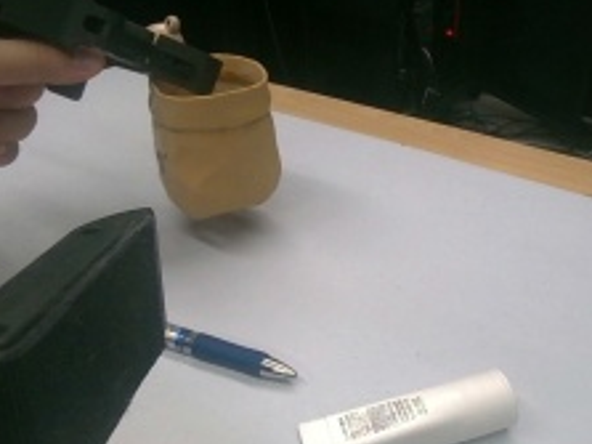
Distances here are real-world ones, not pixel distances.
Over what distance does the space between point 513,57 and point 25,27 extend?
1900mm

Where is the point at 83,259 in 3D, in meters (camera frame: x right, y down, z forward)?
(-0.027, 0.005, 0.078)

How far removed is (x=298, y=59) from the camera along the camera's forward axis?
5.276 feet

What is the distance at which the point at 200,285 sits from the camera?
34.5cm

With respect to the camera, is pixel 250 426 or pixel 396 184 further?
pixel 396 184

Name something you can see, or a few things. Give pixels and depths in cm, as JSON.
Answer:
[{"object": "pot", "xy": [213, 152], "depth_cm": 33.5}, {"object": "white tube", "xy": [410, 429], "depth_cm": 22.7}]

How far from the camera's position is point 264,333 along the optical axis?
12.08 inches

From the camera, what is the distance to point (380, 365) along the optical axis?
0.28 m

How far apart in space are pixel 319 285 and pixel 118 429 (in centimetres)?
12.9

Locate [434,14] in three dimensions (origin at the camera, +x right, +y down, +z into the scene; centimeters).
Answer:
(50.0, -74.7, 201.1)

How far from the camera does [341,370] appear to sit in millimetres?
281

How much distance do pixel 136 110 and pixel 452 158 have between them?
31.1 centimetres

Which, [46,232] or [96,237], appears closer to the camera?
[96,237]

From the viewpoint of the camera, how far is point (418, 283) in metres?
0.33

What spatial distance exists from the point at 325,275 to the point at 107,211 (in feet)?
0.57

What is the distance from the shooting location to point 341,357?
288 mm

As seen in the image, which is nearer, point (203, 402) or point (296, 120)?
point (203, 402)

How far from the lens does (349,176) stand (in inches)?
17.41
